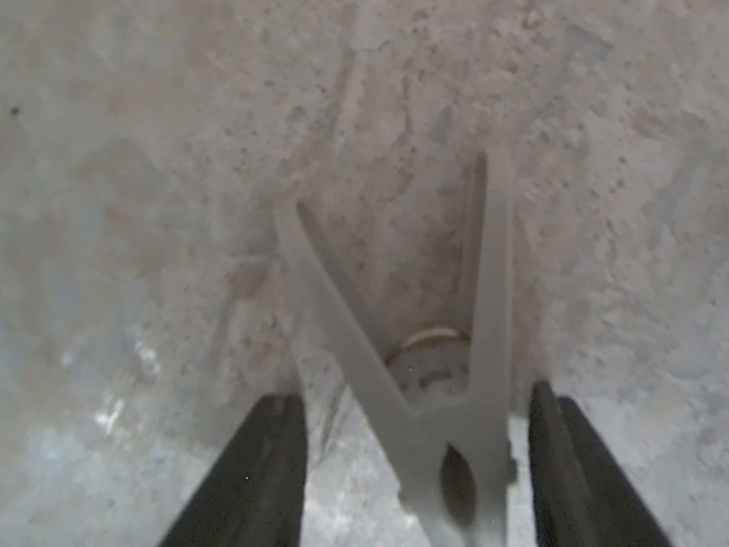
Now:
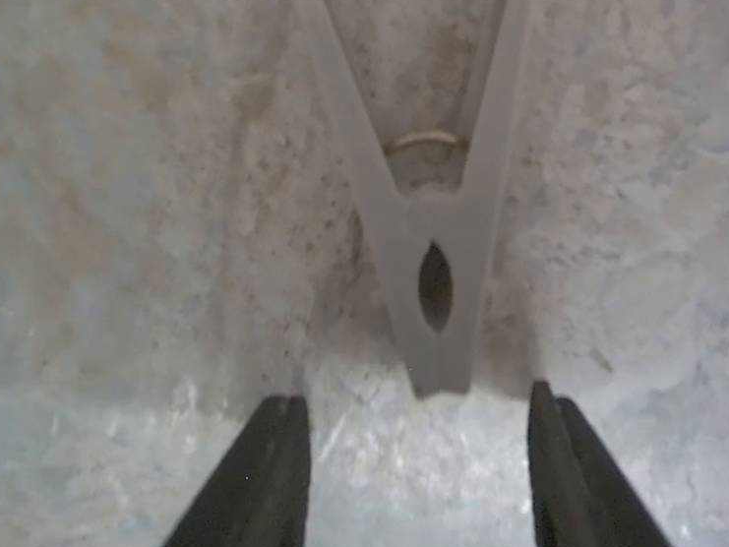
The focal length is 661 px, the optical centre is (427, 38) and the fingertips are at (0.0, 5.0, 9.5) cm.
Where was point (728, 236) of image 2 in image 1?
[682, 456]
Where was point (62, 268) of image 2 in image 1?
[28, 417]
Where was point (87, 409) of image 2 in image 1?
out of view
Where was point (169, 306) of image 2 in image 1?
[131, 467]
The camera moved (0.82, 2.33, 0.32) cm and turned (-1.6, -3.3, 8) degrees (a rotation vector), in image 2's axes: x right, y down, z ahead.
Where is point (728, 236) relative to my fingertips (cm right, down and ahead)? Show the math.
Match in image 1: (682, 456)
Lens distortion: small, but non-square pixels can throw off triangulation
Depth ≈ 9.6 cm
Right of the camera ≈ 4.4 cm
Down from the camera ≈ 2.7 cm
Offset = (right, down, depth) - fingertips = (4.4, 2.7, 9.6) - (0.0, 5.0, 9.5) = (4.4, -2.3, 0.1) cm
Between the fingers? no
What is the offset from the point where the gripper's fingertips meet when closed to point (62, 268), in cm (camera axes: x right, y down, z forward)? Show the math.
Match in image 1: (28, 417)
Lens distortion: small
Without the rotation = (28, 417) rotated by (1.6, 3.3, -8) degrees = (136, 429)
Shift in y = 429 - 268 = 161 px
Pixels from centre = 429 - 38 = 391 px
Depth = (focal length × move down - pixels from centre × move ahead) / shift = (661 × 2.33 - 391 × 0.32) / 161 = (1540.13 - 125.12) / 161 = 1415.01 / 161 = 8.8 cm
Right of the camera ≈ -4.9 cm
Down from the camera ≈ 2.9 cm
Offset = (right, down, depth) - fingertips = (-4.9, 2.9, 8.8) - (0.0, 5.0, 9.5) = (-4.9, -2.1, -0.7) cm
Between the fingers? no
